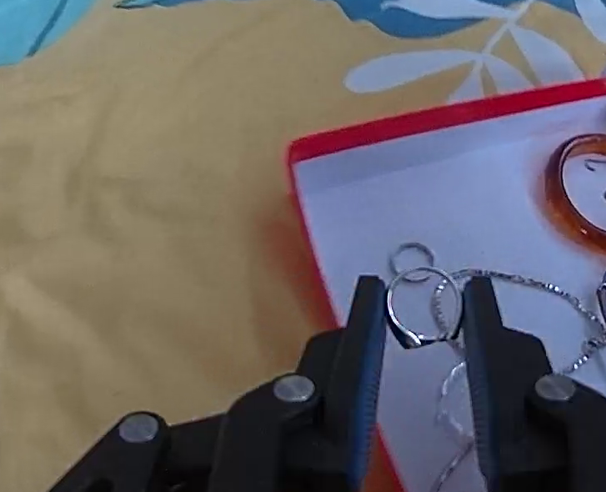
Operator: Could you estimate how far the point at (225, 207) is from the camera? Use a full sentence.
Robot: The point at (225, 207) lies at roughly 25.7 cm from the camera.
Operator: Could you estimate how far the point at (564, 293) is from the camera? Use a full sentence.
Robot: The point at (564, 293) lies at roughly 22.0 cm from the camera.
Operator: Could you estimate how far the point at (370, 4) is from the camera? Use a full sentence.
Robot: The point at (370, 4) lies at roughly 32.4 cm from the camera.
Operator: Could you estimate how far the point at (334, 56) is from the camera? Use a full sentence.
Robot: The point at (334, 56) lies at roughly 30.0 cm from the camera.
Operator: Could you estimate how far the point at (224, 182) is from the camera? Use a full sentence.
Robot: The point at (224, 182) lies at roughly 26.4 cm from the camera.
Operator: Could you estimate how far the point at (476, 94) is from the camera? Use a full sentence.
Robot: The point at (476, 94) lies at roughly 28.0 cm from the camera.
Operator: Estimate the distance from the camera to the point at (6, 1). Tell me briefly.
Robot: The scene depth at the point at (6, 1) is 38.1 cm.
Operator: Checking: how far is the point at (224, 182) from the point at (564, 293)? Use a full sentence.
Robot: A straight line from the point at (224, 182) to the point at (564, 293) would be 17.8 cm long.
